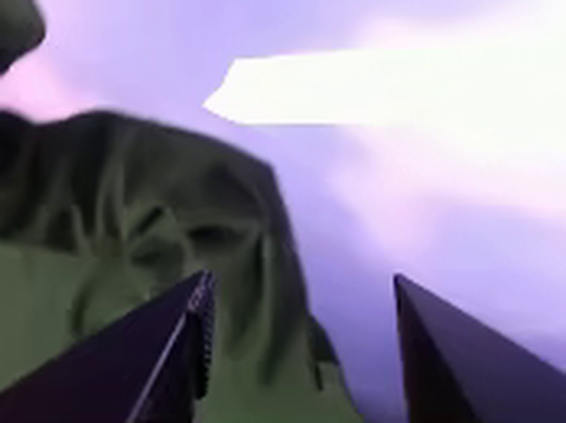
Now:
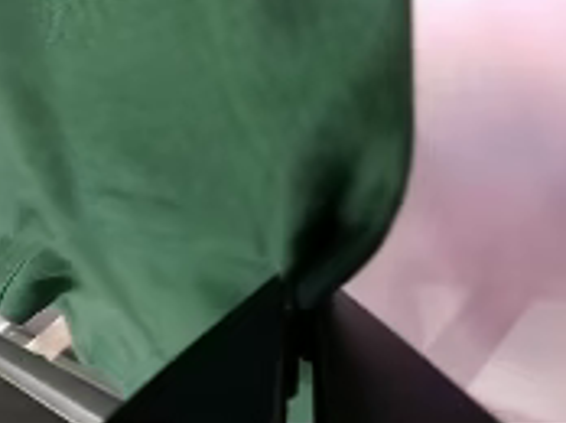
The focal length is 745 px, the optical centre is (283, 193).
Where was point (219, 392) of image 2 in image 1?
on the gripper
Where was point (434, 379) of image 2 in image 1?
on the gripper
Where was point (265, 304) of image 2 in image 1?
on the gripper
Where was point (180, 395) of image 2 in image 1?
on the gripper
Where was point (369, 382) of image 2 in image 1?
on the gripper
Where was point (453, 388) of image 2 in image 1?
on the gripper
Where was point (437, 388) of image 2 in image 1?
on the gripper
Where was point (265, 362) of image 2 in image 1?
on the gripper
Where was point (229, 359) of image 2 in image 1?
on the gripper
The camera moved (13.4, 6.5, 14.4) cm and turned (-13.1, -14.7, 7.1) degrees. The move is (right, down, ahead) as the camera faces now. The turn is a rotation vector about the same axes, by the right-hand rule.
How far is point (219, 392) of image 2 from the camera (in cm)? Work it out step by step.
Same point in image 1: it moves with the camera, so can't triangulate
Depth ≈ 10.6 cm
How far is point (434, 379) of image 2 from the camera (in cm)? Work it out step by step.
Same point in image 1: it moves with the camera, so can't triangulate
Depth ≈ 11.1 cm
